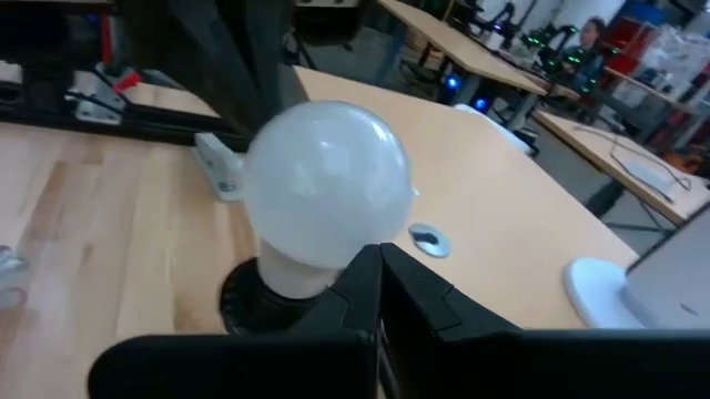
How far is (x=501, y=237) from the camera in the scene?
26.81 inches

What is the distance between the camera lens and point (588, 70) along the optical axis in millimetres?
3083

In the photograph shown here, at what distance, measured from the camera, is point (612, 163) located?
126.7 cm

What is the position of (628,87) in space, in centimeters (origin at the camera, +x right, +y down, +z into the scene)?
(328.3, -130.4, 425.5)

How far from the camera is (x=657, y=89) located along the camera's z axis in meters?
4.142

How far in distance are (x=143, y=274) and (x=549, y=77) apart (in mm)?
3232

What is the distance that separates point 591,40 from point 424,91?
1.494 meters

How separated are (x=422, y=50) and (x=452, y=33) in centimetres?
76.7

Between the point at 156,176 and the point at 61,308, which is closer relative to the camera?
the point at 61,308

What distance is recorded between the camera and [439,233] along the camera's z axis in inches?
24.19

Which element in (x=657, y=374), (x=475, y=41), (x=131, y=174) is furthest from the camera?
(x=475, y=41)

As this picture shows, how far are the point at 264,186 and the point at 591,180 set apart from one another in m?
4.021

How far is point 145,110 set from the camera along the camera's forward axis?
1.809ft

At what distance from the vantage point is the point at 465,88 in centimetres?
253.2

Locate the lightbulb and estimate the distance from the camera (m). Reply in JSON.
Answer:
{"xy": [327, 176], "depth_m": 0.105}

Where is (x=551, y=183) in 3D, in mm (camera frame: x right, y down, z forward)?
(565, -36, 1021)

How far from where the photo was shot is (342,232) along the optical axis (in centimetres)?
11.0

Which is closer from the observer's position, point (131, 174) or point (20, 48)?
point (20, 48)
